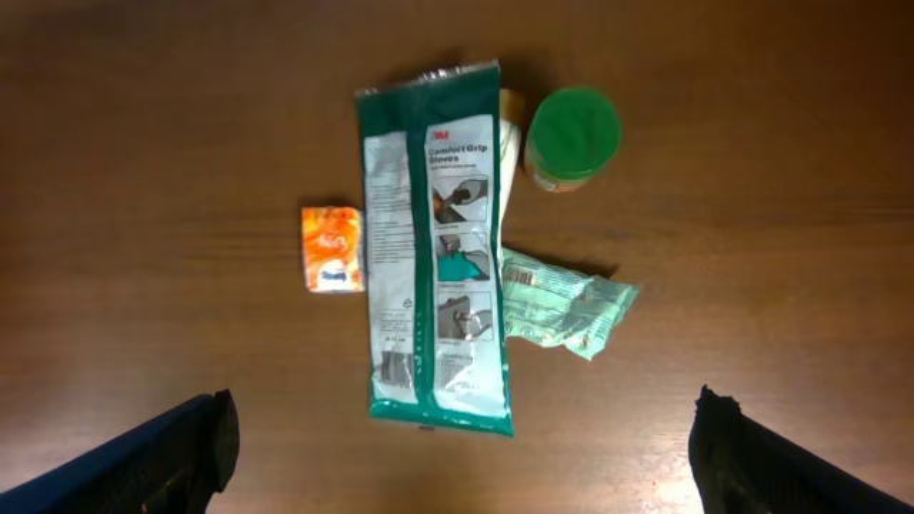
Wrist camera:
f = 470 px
If the camera's axes are x forward, y left, z up, what are the coordinates of the teal plastic packet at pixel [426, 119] relative to the camera, in meters? Answer: (0.397, 0.023, 0.117)
What are the camera-frame x, y, z coordinates of the green-lidded jar, in meters? The axes are x forward, y left, z up. Answer: (0.342, -0.091, 0.094)
